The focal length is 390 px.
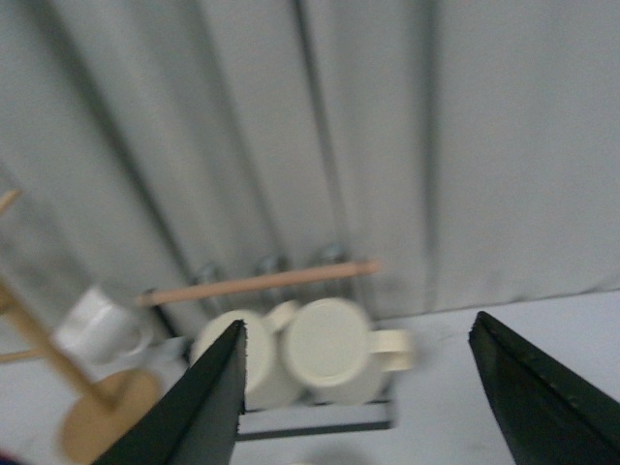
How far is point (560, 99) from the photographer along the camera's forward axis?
12.24 inches

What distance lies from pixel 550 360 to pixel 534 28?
0.942 ft

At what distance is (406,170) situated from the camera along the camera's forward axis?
34.9 cm

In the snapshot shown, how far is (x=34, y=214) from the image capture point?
39.2 centimetres

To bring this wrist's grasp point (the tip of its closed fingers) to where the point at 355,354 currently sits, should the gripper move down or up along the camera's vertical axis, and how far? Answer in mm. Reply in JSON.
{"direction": "down", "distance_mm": 70}

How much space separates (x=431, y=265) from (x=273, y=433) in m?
0.256

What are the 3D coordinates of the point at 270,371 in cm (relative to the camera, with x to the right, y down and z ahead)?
(-3.2, 11.0, 31.5)

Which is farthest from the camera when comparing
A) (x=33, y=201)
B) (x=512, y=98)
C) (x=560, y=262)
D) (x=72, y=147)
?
(x=560, y=262)

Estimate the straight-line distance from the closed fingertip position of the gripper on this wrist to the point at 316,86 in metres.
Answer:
0.233

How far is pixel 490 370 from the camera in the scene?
8.9cm

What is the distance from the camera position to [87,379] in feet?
1.478

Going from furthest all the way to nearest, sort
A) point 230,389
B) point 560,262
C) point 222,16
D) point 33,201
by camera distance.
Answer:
1. point 560,262
2. point 33,201
3. point 222,16
4. point 230,389

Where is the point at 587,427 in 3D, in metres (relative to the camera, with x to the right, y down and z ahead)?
(0.045, 0.031, 0.062)

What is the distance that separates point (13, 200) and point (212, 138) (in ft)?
0.675

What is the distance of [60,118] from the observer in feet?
1.079

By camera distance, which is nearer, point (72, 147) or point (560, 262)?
point (72, 147)

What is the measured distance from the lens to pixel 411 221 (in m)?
0.389

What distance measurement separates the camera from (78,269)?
442mm

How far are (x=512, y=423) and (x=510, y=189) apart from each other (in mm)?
327

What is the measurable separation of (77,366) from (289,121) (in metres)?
0.367

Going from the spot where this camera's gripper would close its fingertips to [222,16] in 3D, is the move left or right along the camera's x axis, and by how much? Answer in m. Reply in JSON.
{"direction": "left", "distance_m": 0.068}

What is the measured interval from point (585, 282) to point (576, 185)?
0.163 metres

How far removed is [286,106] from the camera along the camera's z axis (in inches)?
11.81

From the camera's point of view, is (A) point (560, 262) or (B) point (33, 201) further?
(A) point (560, 262)

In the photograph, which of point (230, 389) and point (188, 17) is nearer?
point (230, 389)

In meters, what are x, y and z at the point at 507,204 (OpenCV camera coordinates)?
(0.192, -0.032, 0.375)

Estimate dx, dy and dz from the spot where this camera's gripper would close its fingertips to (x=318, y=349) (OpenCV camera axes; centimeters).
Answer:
(-0.2, 6.8, 21.2)
